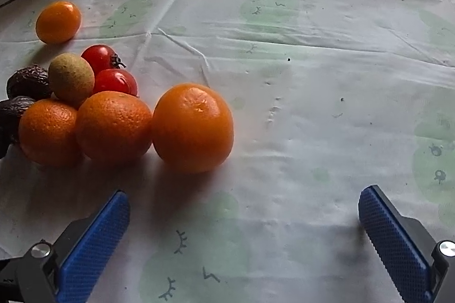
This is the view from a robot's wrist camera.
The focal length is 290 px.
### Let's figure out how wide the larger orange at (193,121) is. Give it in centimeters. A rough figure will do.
approximately 3 centimeters

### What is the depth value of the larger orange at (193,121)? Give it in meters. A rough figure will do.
approximately 0.11 meters

